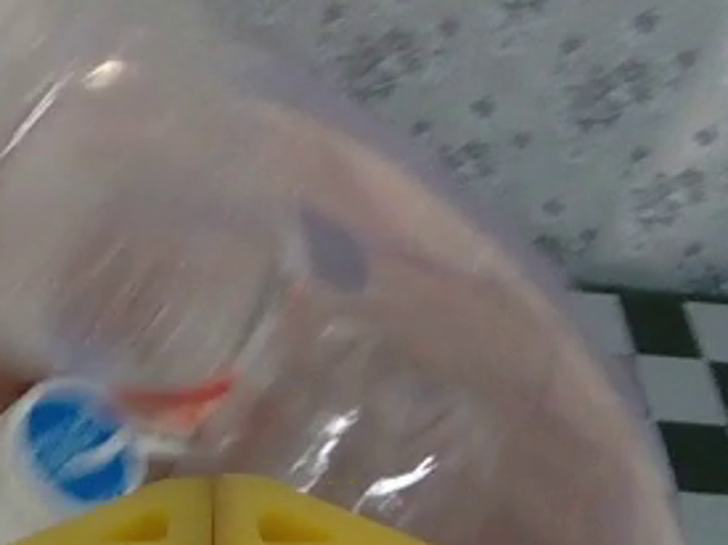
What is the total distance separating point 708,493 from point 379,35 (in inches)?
10.77

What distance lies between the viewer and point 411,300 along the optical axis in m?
0.275

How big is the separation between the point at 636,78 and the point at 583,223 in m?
0.106

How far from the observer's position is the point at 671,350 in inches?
23.81

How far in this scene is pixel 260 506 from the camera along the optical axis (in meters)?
0.085

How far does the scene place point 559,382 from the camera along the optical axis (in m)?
0.253

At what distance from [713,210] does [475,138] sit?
0.472 ft

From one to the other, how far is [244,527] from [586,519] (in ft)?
0.567

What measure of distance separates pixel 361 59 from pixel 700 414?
25.5 centimetres

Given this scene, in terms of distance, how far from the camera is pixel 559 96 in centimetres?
53.7

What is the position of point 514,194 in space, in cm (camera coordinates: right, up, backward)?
(8.1, 4.4, -59.1)

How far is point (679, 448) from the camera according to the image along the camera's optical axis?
0.565 m

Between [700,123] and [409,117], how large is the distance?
0.480 feet

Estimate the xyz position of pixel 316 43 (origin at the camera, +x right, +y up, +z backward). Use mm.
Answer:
(-23, 112, -504)

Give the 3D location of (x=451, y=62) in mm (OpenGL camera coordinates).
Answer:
(42, 104, -517)

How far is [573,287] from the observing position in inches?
24.98

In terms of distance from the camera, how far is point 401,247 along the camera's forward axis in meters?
0.277

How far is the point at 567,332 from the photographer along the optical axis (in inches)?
10.03
